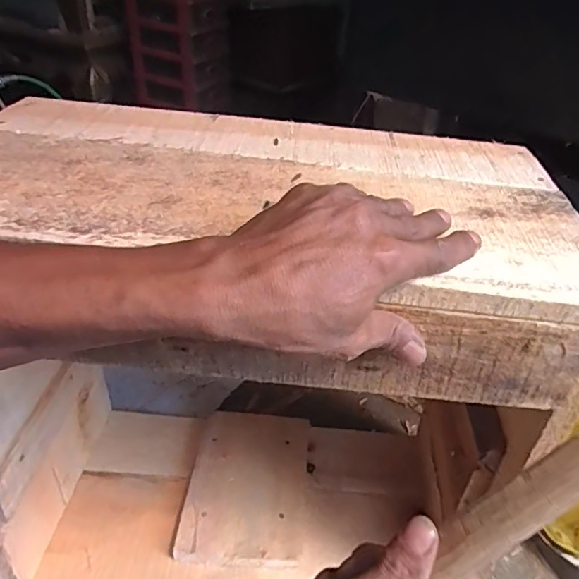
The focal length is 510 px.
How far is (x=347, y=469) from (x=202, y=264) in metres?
0.549

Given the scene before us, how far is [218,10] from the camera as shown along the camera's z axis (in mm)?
985

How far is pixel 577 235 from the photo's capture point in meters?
0.348

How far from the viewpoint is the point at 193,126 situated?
0.458 metres

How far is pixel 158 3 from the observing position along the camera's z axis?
0.966 metres

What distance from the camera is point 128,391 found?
0.814 m

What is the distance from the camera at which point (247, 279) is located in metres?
0.249

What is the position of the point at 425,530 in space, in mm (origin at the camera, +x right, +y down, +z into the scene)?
(74, 129, 287)

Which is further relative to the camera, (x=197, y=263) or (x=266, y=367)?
(x=266, y=367)

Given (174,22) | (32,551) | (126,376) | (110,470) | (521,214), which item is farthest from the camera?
(174,22)

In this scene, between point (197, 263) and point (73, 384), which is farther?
point (73, 384)

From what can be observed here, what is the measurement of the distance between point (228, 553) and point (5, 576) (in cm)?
22.3

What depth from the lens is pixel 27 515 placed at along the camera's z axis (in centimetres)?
55.9

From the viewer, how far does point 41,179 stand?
1.165 feet

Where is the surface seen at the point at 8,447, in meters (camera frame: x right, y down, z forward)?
(-0.247, 0.136, 0.477)

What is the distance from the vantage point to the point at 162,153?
402 mm

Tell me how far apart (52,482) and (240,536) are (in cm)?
21.9

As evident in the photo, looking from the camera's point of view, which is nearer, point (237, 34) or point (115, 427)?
point (115, 427)

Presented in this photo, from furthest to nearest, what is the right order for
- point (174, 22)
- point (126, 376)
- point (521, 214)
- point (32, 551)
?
point (174, 22), point (126, 376), point (32, 551), point (521, 214)

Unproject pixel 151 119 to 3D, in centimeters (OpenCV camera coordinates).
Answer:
(-12.6, -15.7, 45.9)

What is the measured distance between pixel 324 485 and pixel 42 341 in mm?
523

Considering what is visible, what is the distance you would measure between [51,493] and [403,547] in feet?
1.538

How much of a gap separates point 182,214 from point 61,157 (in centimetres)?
12.1
